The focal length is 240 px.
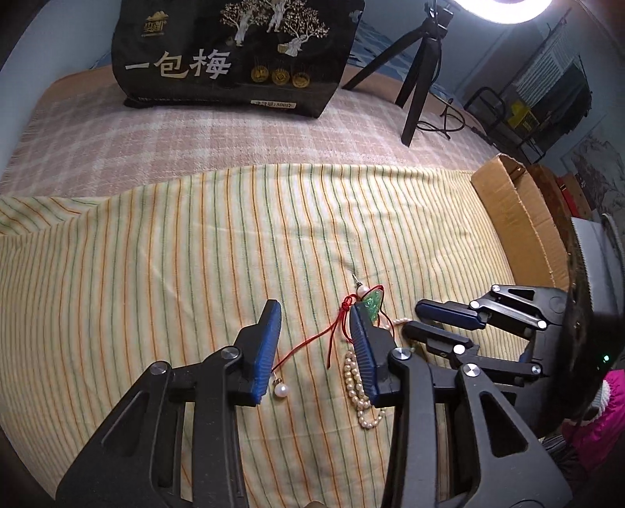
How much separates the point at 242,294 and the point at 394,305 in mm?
110

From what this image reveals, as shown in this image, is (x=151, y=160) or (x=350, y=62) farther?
(x=350, y=62)

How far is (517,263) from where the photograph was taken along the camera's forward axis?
0.776 ft

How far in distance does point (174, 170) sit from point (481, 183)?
37.3cm

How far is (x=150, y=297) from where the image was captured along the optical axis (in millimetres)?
118

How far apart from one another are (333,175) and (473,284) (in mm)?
180

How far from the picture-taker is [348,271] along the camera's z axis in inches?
6.70

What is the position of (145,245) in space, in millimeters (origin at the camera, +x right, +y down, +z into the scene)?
(-108, -1, 128)

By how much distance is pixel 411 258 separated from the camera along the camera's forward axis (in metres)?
0.193

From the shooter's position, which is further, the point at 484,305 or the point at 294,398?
the point at 484,305

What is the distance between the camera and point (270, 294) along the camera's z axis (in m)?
0.146

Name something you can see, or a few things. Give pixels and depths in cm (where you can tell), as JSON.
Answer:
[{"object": "single pearl", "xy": [280, 391], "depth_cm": 12.0}, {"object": "striped cloth", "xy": [156, 274], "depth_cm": 12.5}, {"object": "red cord", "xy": [345, 304]}, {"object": "black bag", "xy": [234, 59], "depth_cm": 16.2}, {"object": "cardboard box", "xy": [512, 211], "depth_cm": 23.2}, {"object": "tripod", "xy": [418, 78]}]

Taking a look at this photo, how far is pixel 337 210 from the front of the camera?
7.40 inches

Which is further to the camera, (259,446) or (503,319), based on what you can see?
(503,319)

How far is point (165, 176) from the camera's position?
15.4 cm

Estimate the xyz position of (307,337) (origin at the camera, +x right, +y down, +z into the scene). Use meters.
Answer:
(-0.003, 0.056, 0.142)

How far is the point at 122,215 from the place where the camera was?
12.7 cm

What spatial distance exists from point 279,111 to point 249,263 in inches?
6.73
